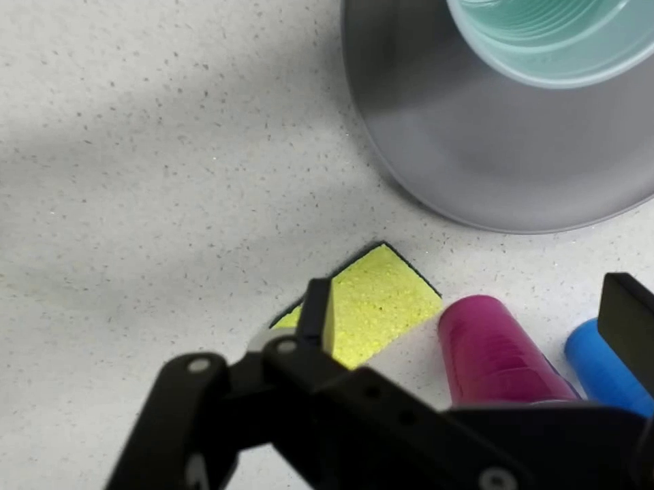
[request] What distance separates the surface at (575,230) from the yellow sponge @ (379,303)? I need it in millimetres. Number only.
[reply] 153
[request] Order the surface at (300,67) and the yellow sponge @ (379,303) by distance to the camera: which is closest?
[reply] surface at (300,67)
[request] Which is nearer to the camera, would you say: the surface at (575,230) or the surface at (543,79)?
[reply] surface at (543,79)
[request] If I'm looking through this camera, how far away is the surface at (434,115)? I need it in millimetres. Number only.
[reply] 291
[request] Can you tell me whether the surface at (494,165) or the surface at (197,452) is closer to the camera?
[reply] surface at (197,452)
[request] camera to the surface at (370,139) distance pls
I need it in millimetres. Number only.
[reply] 287
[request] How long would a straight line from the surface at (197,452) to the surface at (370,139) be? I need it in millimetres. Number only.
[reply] 226
